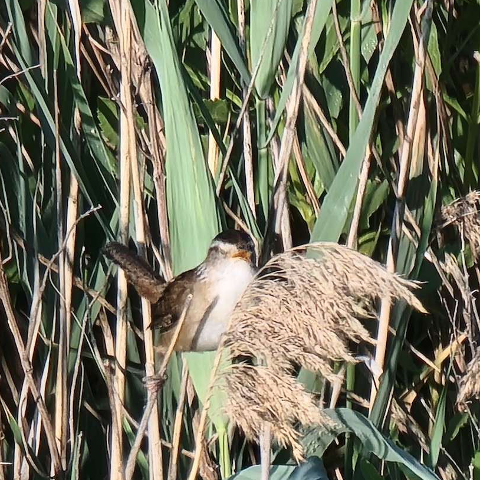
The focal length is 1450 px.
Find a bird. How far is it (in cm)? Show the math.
Pixel: (197, 285)
Edges: (148, 300), (253, 275)
Size in pixels = sqrt((253 - 148)^2 + (300 - 275)^2) = 108 px
Physical size: about 5.8 cm
Distance from the camera = focal length * physical size / size in pixels = 1450 * 5.8 / 108 = 77.9 cm
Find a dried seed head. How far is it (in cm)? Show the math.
Pixel: (299, 335)
Edges: (238, 424), (357, 252)
Size in pixels = sqrt((357 - 238)^2 + (424 - 252)^2) = 209 px
Physical size: about 8.5 cm
Distance from the camera = focal length * physical size / size in pixels = 1450 * 8.5 / 209 = 59.0 cm
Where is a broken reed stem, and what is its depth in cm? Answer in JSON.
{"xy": [152, 397], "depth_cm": 65.4}
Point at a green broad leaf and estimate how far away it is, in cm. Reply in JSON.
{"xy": [184, 176], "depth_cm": 69.4}
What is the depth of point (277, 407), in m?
0.57
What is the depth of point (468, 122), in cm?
81.6
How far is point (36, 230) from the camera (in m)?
0.75
